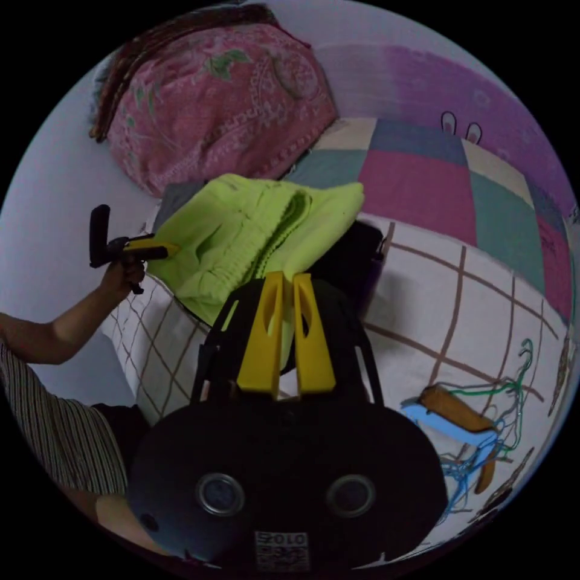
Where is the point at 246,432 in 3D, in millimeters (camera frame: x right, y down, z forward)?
(-13, 42, 41)

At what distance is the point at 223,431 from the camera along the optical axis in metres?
0.04

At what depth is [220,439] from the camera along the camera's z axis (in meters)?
0.04

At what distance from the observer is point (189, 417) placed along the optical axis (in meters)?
0.04

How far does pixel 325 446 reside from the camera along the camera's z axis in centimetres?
3.8

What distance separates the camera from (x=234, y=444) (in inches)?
1.49

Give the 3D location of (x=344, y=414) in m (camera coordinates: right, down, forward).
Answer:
(0.018, 0.038, 0.045)

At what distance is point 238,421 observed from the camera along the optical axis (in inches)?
1.74

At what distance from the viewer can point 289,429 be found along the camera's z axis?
4.2 centimetres

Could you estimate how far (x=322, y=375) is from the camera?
6.2 cm

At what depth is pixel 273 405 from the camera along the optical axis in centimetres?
4.9

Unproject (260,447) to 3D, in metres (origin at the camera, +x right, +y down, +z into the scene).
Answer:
(-0.008, 0.044, 0.038)
